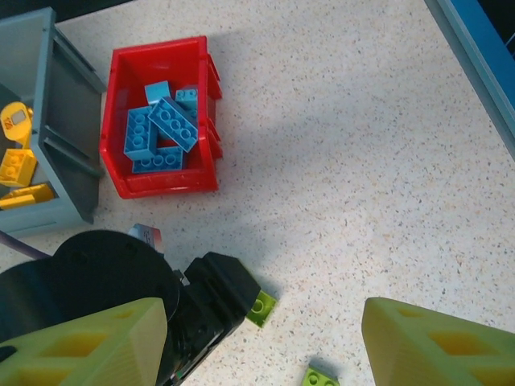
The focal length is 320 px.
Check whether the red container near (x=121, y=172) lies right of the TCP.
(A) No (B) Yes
(A)

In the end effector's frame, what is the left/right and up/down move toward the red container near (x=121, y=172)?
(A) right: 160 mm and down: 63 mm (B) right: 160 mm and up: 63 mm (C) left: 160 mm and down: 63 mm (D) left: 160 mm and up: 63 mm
(C)

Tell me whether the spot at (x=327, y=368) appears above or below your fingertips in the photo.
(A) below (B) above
(A)

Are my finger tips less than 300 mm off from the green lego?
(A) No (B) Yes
(B)

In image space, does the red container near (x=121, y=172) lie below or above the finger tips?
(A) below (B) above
(B)

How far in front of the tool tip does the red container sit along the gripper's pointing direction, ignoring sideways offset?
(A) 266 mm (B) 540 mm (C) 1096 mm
(A)

